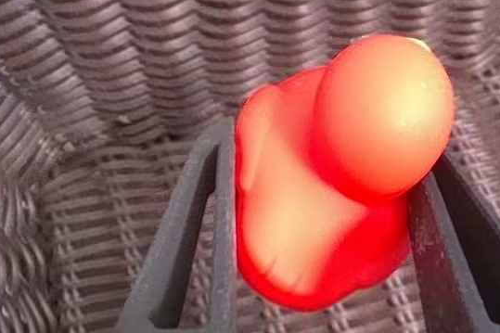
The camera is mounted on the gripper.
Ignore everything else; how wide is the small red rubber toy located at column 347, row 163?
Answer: 1.3 in
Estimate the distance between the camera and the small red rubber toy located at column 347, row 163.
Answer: 3.7 in
